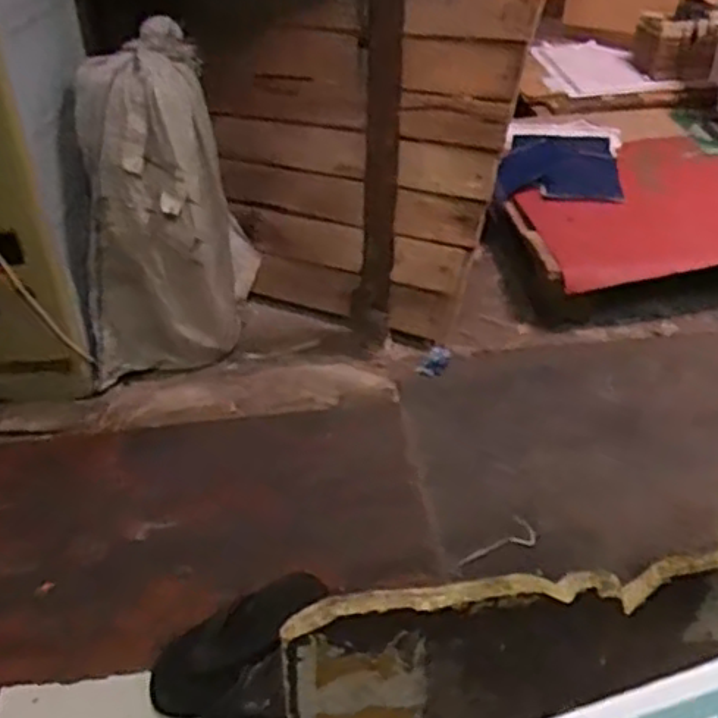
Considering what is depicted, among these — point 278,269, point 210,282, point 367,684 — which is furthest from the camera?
point 278,269

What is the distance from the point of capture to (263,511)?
127.1 centimetres

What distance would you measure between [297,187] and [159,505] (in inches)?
38.87

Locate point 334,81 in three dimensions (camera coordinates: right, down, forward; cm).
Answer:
(-5.6, -60.6, 189.7)

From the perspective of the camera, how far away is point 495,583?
625mm

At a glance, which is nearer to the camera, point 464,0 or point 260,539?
point 260,539

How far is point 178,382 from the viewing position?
1.647 m

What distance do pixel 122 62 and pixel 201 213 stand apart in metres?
0.263

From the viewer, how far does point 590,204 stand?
217.6cm

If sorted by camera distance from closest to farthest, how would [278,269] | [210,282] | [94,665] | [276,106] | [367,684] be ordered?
1. [367,684]
2. [94,665]
3. [210,282]
4. [276,106]
5. [278,269]

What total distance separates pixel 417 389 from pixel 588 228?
852 mm

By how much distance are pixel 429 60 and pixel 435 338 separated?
20.83 inches

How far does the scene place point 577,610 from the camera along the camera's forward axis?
0.661 meters

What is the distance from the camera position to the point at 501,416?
1.485 metres

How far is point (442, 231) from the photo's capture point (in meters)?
1.628

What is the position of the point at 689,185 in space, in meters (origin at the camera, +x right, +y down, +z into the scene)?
(0.826, -0.432, 2.183)

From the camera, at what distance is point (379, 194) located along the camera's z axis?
152.9 centimetres

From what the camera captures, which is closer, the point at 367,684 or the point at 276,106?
the point at 367,684

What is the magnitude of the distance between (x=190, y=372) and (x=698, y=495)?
932 mm

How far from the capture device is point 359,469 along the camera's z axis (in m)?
1.299

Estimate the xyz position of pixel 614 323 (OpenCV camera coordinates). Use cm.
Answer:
(54.5, -7.4, 184.5)

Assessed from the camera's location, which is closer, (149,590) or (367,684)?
(367,684)

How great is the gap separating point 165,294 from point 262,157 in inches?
20.17
